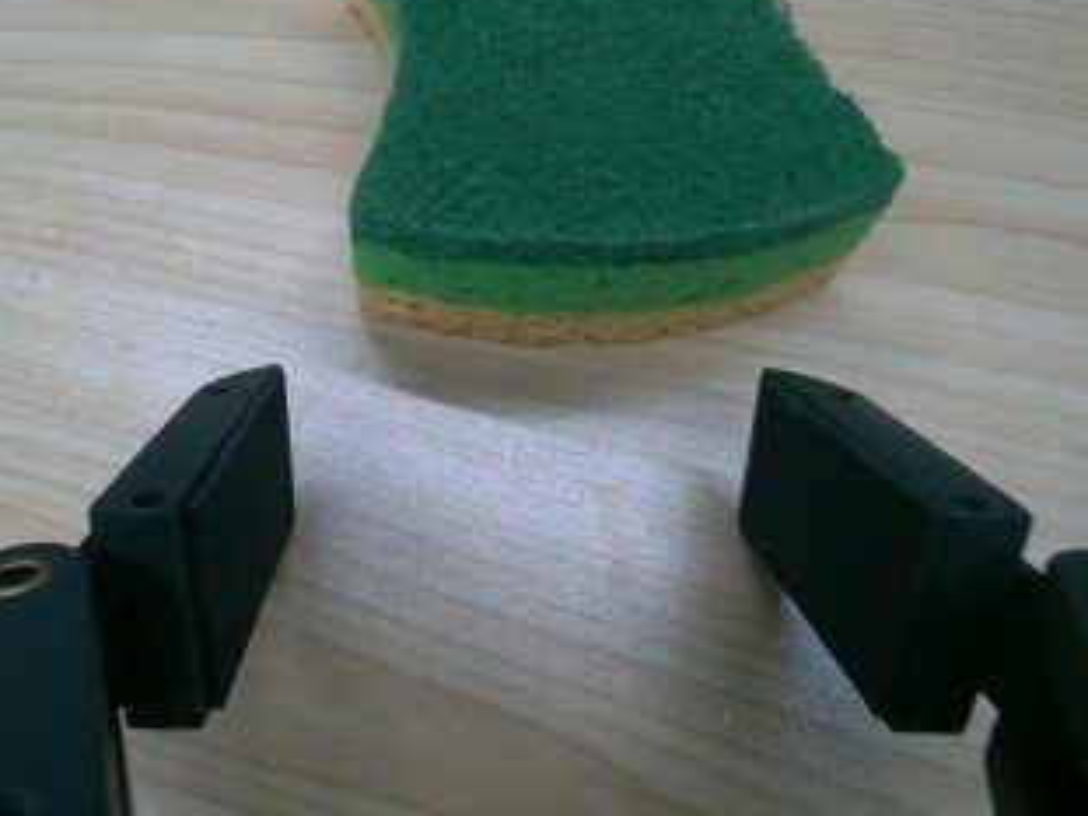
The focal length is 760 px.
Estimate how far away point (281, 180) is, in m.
0.137
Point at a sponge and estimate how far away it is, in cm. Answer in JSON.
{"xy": [631, 176], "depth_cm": 10.1}
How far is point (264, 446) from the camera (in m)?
0.083
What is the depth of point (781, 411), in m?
0.084
